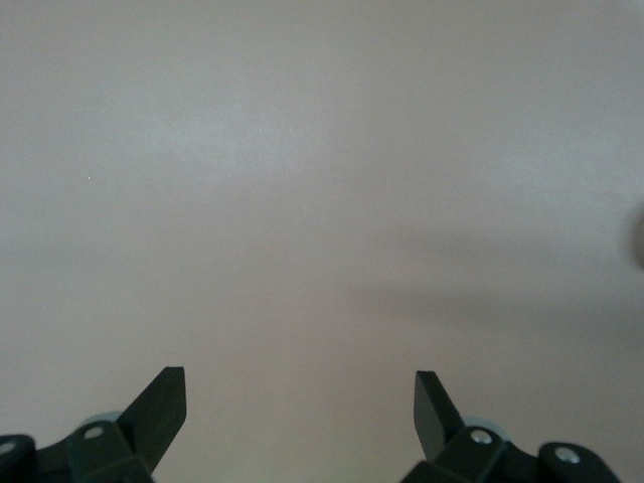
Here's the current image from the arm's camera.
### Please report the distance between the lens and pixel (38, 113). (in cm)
around 60.4cm

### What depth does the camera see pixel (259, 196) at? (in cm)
around 60.4cm

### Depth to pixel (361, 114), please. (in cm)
around 57.8cm

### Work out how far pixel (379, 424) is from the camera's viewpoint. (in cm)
around 64.5cm

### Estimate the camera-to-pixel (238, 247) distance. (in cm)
around 61.7cm

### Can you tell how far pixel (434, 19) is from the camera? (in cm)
around 55.4cm

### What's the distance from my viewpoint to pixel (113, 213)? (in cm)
around 62.1cm

